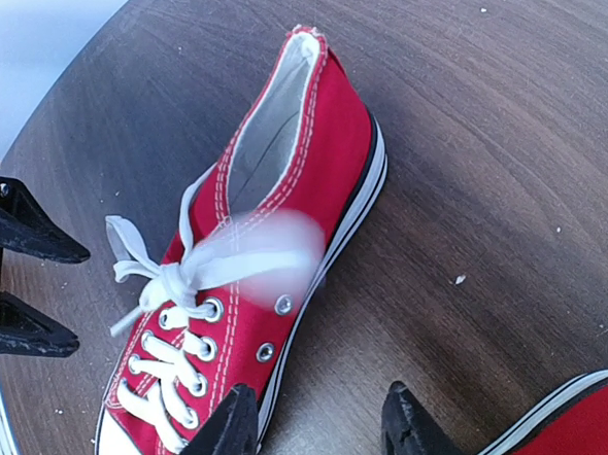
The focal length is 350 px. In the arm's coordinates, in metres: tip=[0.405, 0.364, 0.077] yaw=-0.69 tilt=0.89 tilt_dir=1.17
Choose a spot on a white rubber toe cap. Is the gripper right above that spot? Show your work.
White rubber toe cap: at (115, 446)
Where the gripper would land: (364, 384)
Error right in the image ~ -0.114 m
Error up in the image ~ -0.040 m
Image right, in the arm's axes = (cos(yaw), sin(yaw)) = (cos(-0.69), sin(-0.69)) = (0.771, -0.637)
Image up, in the arm's axes = (-sin(yaw), cos(yaw)) = (0.637, 0.771)
Move = error right * image right + error up * image up = -0.114 * (0.771, -0.637) + (-0.040) * (0.637, 0.771) = (-0.113, 0.042) m
Target = tip + move = (0.405, 0.364) + (-0.113, 0.042) = (0.292, 0.406) m
Distance to move = sqrt((-0.113)**2 + 0.042**2) = 0.121 m
Lined up (within 0.02 m)? 0.121 >= 0.02, so no
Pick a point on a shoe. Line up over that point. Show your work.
Shoe: at (303, 154)
Where the gripper would land: (364, 384)
Error right in the image ~ -0.003 m
Error up in the image ~ 0.082 m
Image right, in the arm's axes = (cos(yaw), sin(yaw)) = (cos(-0.69), sin(-0.69)) = (0.771, -0.637)
Image up, in the arm's axes = (-sin(yaw), cos(yaw)) = (0.637, 0.771)
Move = error right * image right + error up * image up = -0.003 * (0.771, -0.637) + 0.082 * (0.637, 0.771) = (0.050, 0.065) m
Target = tip + move = (0.405, 0.364) + (0.050, 0.065) = (0.455, 0.429) m
Distance to move = sqrt(0.050**2 + 0.065**2) = 0.082 m
Lined up before moving (within 0.02 m)? 0.082 >= 0.02, so no
